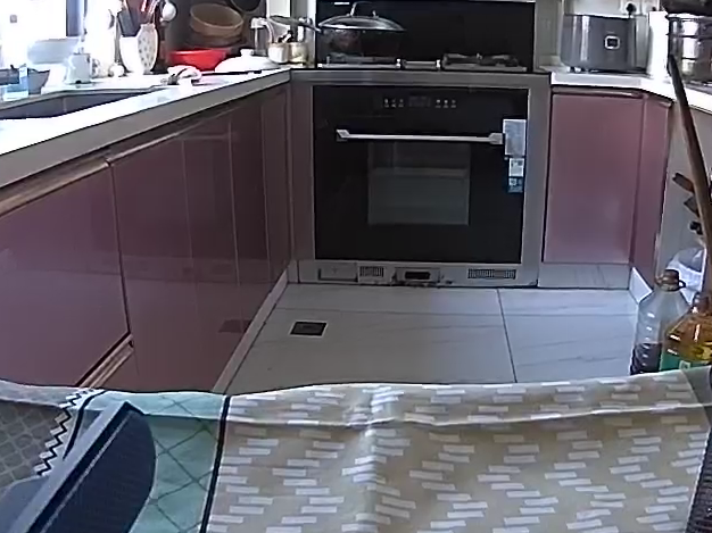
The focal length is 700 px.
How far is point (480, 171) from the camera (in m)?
2.46
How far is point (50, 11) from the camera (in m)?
1.97
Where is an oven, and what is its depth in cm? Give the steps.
Location: (421, 183)
Edges: (299, 175), (544, 178)
Size in pixels = sqrt((544 - 299)**2 + (178 - 175)**2) = 245 px
Real size ~ 86.4 cm
Depth = focal length * real size / size in pixels = 700 * 86.4 / 245 = 246.9 cm
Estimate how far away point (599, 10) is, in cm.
279.5
